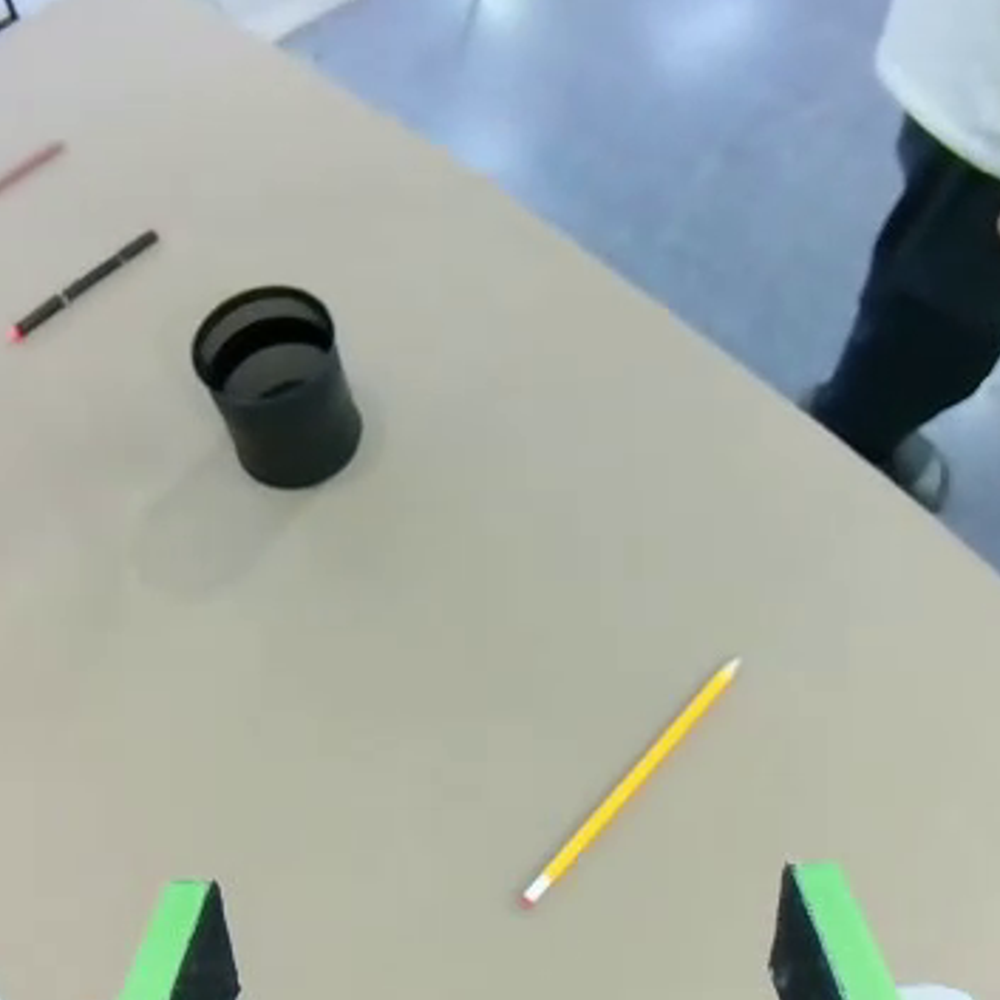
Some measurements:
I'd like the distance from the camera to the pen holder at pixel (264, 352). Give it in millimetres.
Roughly 587 millimetres from the viewpoint.
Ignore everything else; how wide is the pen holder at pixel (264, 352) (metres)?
Looks like 0.071 metres.
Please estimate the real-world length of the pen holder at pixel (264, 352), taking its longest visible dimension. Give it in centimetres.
12.2 centimetres, roughly.
